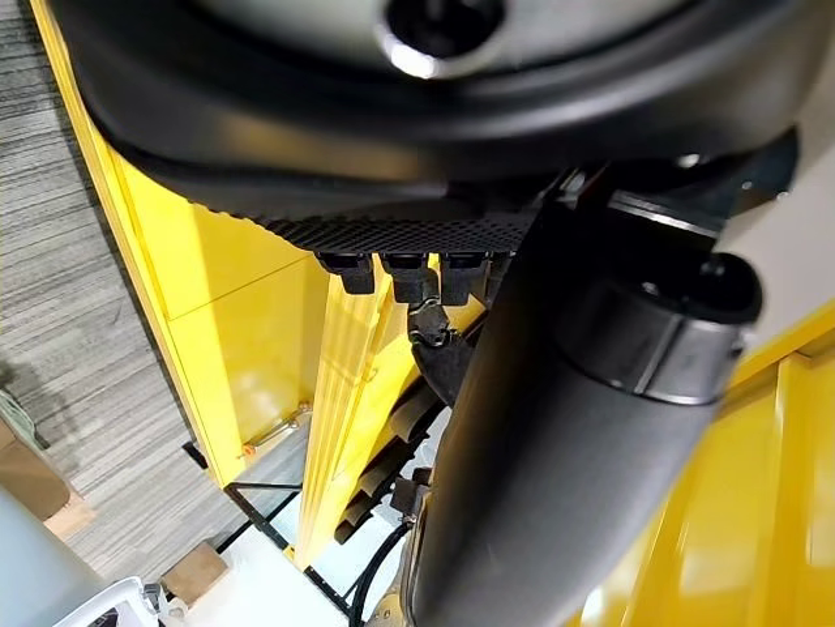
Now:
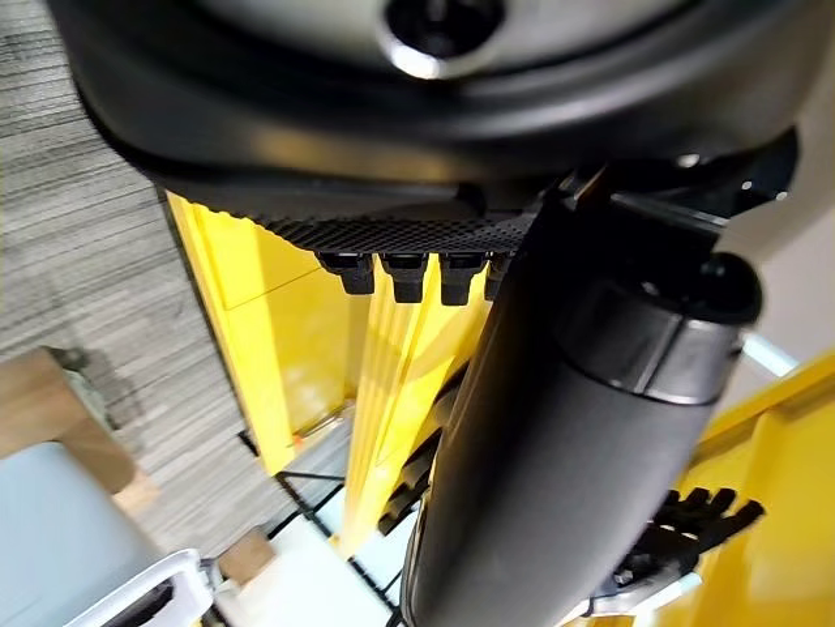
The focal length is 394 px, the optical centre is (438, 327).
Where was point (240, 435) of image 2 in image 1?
[185, 447]
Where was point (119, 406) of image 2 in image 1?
[49, 423]
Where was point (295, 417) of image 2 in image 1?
[246, 426]
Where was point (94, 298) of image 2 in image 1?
[19, 308]
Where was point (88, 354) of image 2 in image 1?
[13, 369]
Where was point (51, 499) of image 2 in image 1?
out of view
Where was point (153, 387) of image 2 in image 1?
[87, 401]
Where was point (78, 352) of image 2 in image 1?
[2, 367]
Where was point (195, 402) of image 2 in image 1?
[134, 415]
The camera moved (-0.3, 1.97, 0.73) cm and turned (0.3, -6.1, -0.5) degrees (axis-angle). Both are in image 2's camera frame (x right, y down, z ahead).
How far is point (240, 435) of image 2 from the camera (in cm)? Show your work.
Same point in image 1: (185, 447)
Lens distortion: small
Without the rotation = (185, 447) rotated by (-0.3, 6.1, 0.5) degrees = (239, 440)
Parallax in y = 440 − 435 = 5 px, too small to triangulate
Depth by eye ≈ 137.6 cm
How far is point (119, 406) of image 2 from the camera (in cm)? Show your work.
Same point in image 1: (49, 423)
Lens distortion: small
Without the rotation = (49, 423) rotated by (-0.3, 6.1, 0.5) degrees = (123, 413)
Parallax in y = 413 − 406 = 7 px, too small to triangulate
Depth by eye ≈ 91.4 cm
